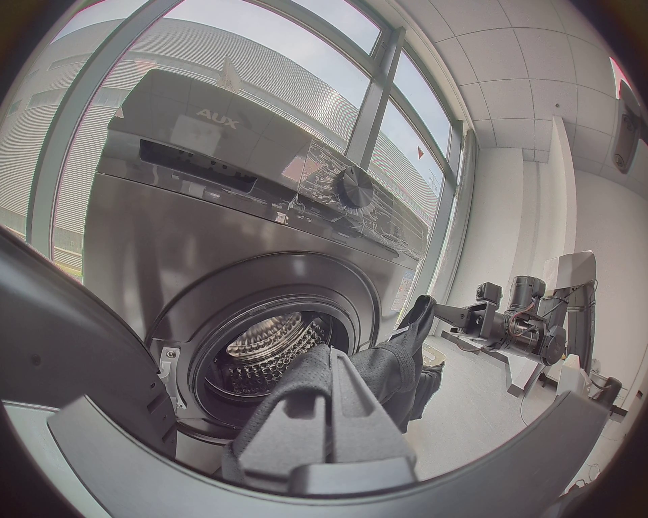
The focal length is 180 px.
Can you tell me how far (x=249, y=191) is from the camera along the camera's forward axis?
0.163 m

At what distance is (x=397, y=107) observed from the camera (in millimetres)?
1080

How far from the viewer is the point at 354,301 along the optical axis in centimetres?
31.5

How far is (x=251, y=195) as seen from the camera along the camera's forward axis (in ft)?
0.541

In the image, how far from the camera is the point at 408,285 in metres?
0.414

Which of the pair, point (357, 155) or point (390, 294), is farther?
point (357, 155)

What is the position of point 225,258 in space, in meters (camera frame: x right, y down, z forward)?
(-0.102, 0.000, 0.169)

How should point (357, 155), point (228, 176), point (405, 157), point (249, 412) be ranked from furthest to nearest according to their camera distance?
point (405, 157) > point (357, 155) > point (249, 412) > point (228, 176)

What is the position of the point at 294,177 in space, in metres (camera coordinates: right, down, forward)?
(-0.032, -0.089, 0.179)

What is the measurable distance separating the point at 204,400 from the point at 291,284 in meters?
0.236

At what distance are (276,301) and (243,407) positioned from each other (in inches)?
11.58

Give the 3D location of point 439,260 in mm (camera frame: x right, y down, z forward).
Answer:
(1367, 28, 1840)

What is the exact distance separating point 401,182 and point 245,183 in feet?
4.715

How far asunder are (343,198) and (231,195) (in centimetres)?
13.3

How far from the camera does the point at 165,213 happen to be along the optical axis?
0.125 metres

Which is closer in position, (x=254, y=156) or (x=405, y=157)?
(x=254, y=156)

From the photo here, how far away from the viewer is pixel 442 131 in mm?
1542

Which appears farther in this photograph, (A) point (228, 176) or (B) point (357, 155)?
(B) point (357, 155)

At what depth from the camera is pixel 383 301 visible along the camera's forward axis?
0.359 metres

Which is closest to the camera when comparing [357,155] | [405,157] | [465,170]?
[357,155]

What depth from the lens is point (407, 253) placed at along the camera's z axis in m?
0.352

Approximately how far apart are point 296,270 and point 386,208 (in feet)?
0.617

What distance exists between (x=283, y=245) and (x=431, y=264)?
2.082m
